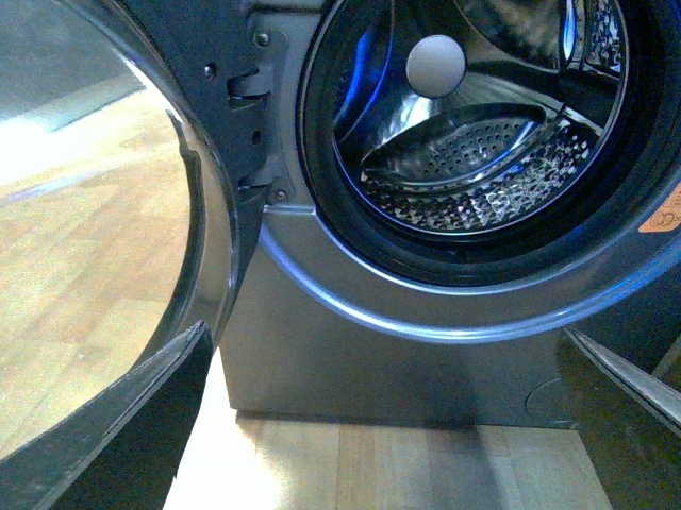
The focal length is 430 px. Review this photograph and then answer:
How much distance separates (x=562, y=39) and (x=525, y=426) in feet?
2.158

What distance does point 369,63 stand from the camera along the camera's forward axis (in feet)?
2.378

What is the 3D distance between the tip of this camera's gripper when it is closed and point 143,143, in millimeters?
212

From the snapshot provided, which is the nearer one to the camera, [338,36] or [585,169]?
[338,36]

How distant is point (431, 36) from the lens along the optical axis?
0.741 metres

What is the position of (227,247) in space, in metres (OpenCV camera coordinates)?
(-0.079, -0.010, 0.299)

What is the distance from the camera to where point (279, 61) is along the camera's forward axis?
369 millimetres

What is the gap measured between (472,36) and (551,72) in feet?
0.548

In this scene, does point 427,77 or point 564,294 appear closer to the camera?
point 564,294

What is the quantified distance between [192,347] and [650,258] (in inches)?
21.08

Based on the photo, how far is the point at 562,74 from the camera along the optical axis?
766mm

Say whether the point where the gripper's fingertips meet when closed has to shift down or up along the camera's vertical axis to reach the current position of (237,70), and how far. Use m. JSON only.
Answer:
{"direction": "up", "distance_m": 0.168}

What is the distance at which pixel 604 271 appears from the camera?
48.3 cm

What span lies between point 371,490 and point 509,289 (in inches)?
13.27

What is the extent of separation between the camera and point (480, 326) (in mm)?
540

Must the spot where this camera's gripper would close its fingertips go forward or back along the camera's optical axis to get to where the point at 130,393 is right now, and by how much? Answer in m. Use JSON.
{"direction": "back", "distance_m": 0.029}

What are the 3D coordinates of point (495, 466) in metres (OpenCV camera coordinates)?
(0.229, 0.303, 0.621)

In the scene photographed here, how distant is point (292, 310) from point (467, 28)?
588mm

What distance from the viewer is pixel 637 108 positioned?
0.413 meters

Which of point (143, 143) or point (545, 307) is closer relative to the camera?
point (143, 143)

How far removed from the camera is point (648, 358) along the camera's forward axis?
1.833 feet

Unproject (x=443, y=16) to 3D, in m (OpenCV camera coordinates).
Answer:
(0.178, -0.423, 0.727)

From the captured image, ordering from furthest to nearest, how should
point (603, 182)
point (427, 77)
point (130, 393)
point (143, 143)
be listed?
1. point (427, 77)
2. point (603, 182)
3. point (143, 143)
4. point (130, 393)

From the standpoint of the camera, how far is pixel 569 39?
718mm

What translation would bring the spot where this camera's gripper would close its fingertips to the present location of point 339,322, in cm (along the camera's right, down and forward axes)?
(-1.0, 6.0, 44.4)

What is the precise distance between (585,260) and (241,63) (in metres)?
0.413

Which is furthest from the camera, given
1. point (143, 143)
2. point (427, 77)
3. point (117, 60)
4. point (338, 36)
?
point (427, 77)
